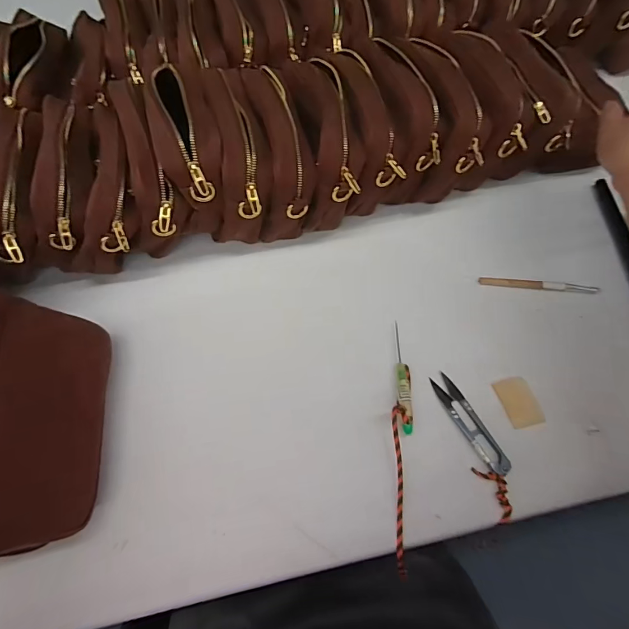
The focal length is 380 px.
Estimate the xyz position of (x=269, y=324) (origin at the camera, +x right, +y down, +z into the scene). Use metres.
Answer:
(-0.065, 0.014, 0.551)

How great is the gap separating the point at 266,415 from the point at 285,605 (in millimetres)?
241

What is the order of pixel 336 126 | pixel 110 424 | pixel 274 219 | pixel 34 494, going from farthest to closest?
1. pixel 110 424
2. pixel 274 219
3. pixel 336 126
4. pixel 34 494

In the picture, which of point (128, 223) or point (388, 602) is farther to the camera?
point (388, 602)

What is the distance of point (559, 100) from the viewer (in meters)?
0.429

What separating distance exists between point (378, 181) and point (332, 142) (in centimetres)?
6.5

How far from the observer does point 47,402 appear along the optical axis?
0.313m

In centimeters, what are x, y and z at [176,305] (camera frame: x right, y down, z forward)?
(-18.8, -1.2, 51.9)

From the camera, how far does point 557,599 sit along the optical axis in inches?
14.60

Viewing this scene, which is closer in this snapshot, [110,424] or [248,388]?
[110,424]

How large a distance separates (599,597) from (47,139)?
68.1 cm

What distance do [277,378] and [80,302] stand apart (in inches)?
10.54

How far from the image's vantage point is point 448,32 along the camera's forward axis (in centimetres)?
50.0

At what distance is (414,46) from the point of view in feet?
1.494

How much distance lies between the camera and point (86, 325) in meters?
0.373

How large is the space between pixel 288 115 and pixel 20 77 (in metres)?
0.351

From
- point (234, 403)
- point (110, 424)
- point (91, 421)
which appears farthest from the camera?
point (234, 403)

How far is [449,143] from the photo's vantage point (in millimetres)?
406

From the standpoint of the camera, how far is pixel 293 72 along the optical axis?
1.455 feet

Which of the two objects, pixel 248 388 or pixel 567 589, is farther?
pixel 248 388

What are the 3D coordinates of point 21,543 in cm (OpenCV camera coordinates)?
(-21.7, 17.0, 28.2)

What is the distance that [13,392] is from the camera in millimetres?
293

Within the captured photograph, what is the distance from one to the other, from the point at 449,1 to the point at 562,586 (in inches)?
28.98
